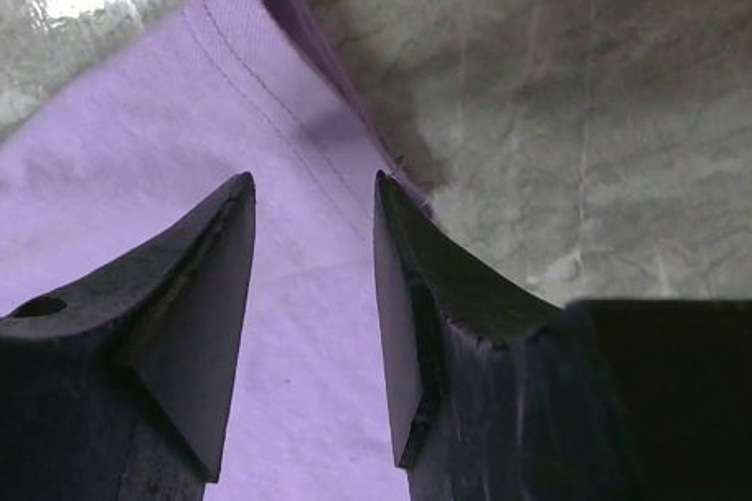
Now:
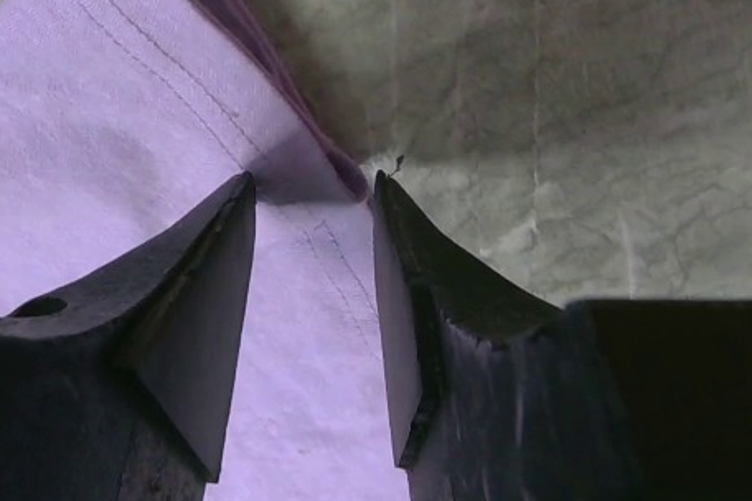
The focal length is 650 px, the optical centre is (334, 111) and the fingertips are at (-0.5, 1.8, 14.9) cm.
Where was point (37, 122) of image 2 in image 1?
[151, 147]
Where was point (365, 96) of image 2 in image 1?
[432, 135]
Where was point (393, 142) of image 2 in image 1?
[454, 176]
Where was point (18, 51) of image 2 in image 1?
[145, 86]
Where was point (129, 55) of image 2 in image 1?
[239, 93]
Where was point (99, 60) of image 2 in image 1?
[212, 96]
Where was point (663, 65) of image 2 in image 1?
[700, 119]
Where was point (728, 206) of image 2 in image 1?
out of view
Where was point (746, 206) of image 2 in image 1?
out of view
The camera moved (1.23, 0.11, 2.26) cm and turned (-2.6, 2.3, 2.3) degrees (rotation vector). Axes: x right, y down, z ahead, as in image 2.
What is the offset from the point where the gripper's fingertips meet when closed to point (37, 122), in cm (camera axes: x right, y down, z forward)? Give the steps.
Same point in image 1: (151, 147)
Lens distortion: small
Without the rotation = (151, 147) rotated by (2.6, -2.3, -2.3) degrees = (124, 126)
Parallax in x = 124 - 37 = 87 px
Pixels from centre = 124 - 334 = -210 px
Depth = (focal length * move right - pixels from centre * move ahead) / parallax = (650 * 1.23 - (-210) * 2.26) / 87 = (799.5 - (-474.6)) / 87 = 1274.1 / 87 = 14.6 cm
Right of the camera = (x - centre x) * depth / focal length = (37 - 334) * 14.6 / 650 = -6.7 cm
Down from the camera = (y - centre y) * depth / focal length = (122 - 111) * 14.6 / 650 = 0.2 cm
From the fingertips = (right, down, depth) - fingertips = (-6.7, 0.2, 14.6) - (-0.5, 1.8, 14.9) = (-6.2, -1.6, -0.3) cm
Between the fingers? no
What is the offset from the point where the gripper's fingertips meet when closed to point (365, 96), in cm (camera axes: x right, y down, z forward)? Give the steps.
Same point in image 1: (432, 135)
Lens distortion: small
Without the rotation = (432, 135) rotated by (2.6, -2.3, -2.3) degrees = (406, 102)
Parallax in x = 406 - 365 = 41 px
Pixels from centre = 406 - 334 = 72 px
Depth = (focal length * move right - pixels from centre * move ahead) / parallax = (650 * 1.23 - 72 * 2.26) / 41 = (799.5 - 162.72) / 41 = 636.78 / 41 = 15.5 cm
Right of the camera = (x - centre x) * depth / focal length = (365 - 334) * 15.5 / 650 = 0.7 cm
Down from the camera = (y - centre y) * depth / focal length = (96 - 111) * 15.5 / 650 = -0.4 cm
From the fingertips = (right, down, depth) - fingertips = (0.7, -0.4, 15.5) - (-0.5, 1.8, 14.9) = (1.2, -2.2, 0.6) cm
Between the fingers? no
